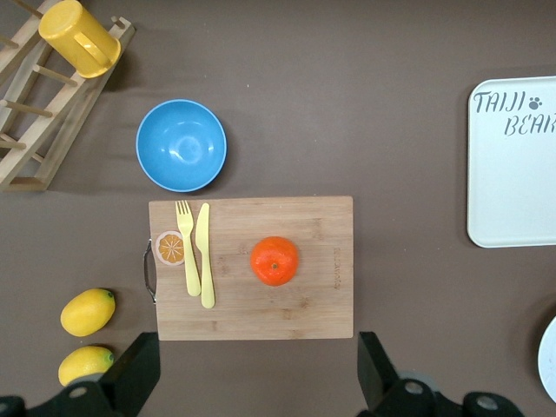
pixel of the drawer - not found
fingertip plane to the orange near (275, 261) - 324 millimetres
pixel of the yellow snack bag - no yellow snack bag in view
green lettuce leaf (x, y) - no green lettuce leaf visible
